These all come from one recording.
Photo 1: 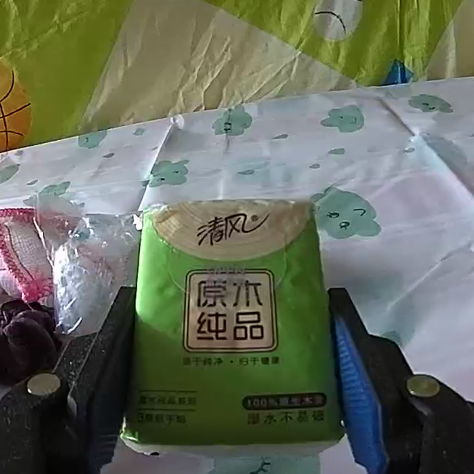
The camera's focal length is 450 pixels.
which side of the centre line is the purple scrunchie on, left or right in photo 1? left
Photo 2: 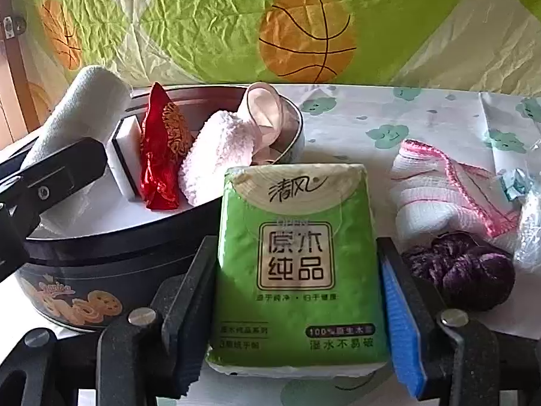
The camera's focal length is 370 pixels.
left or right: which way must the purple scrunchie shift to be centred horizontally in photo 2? left
